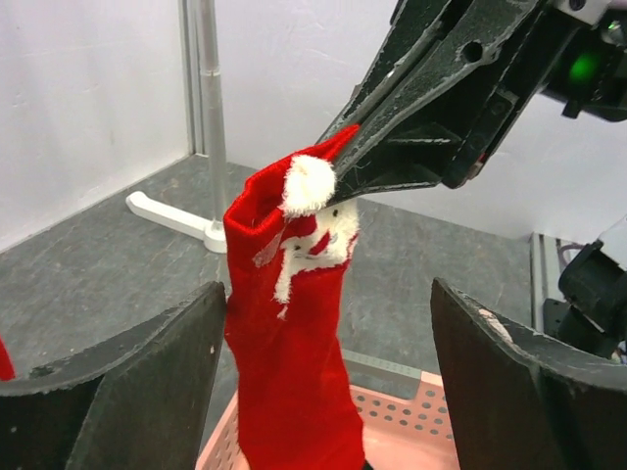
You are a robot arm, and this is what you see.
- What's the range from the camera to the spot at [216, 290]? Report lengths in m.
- 0.136 m
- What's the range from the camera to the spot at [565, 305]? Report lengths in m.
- 0.578 m
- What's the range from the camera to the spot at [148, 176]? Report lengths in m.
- 0.828 m
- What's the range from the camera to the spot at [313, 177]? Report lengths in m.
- 0.126 m
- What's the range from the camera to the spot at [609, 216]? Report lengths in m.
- 0.704 m
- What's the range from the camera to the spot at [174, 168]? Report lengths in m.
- 0.864 m
